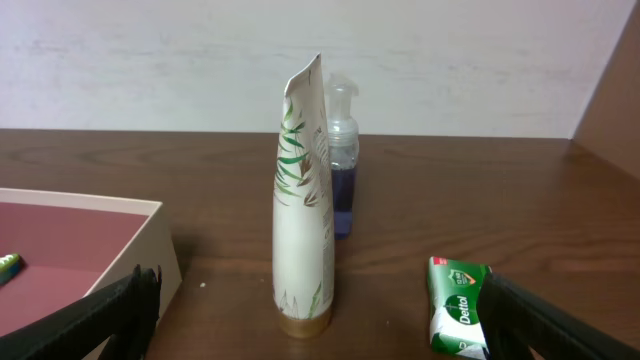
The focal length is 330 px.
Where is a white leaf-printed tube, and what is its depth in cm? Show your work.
Location: (303, 203)
Edge pixels: (274, 196), (331, 196)
Size in the image = 331 − 274 = 57 px
Physical size ≈ 3.7 cm
Distance from the camera = focal length × physical size / size in the image = 330 × 3.7 / 57 = 21.4 cm
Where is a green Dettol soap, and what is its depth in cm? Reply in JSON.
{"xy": [456, 276], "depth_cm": 29.0}
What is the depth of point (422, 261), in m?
0.34
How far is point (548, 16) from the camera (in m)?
0.53
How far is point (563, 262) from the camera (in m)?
0.35
